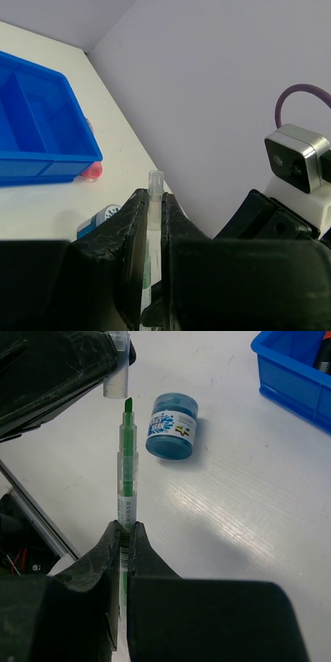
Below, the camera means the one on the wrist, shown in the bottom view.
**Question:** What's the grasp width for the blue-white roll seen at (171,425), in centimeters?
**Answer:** 6.2 cm

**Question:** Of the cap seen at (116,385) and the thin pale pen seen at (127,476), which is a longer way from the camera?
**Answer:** the thin pale pen

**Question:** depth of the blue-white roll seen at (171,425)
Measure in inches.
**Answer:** 13.5 in

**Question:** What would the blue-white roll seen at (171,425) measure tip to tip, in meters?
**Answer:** 0.088 m

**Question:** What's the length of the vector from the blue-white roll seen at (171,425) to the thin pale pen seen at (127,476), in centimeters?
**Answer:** 23.4 cm

